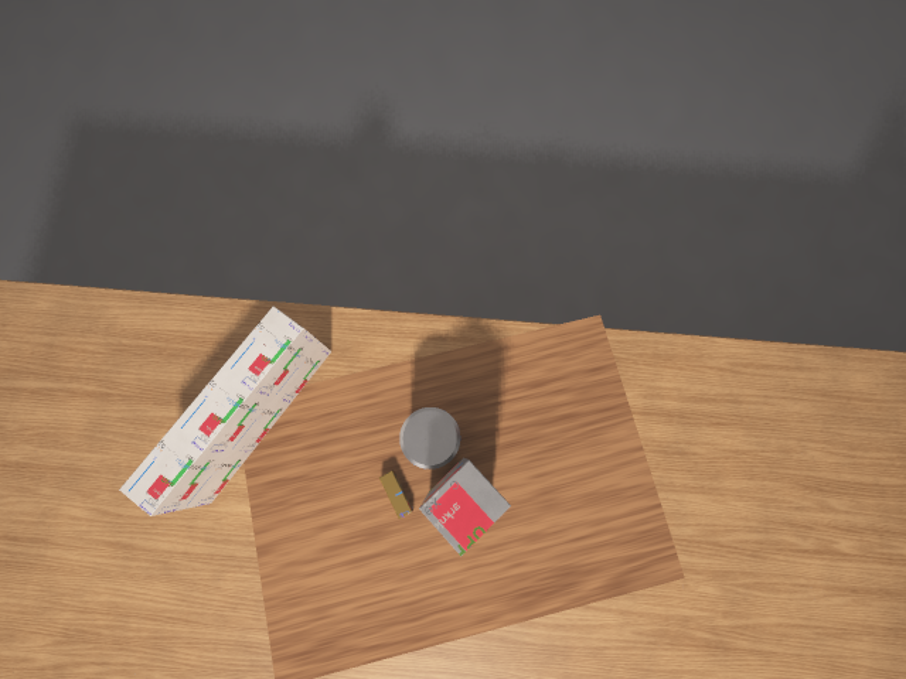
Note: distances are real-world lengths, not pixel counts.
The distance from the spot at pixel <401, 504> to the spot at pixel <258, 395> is 21.6 cm.
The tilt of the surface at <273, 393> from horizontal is 90 deg.
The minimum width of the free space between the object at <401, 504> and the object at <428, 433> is 3.1 cm.
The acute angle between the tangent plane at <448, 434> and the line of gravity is 89 deg.
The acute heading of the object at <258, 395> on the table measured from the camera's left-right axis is 54 deg.
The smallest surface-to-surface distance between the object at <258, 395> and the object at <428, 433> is 15.1 cm.
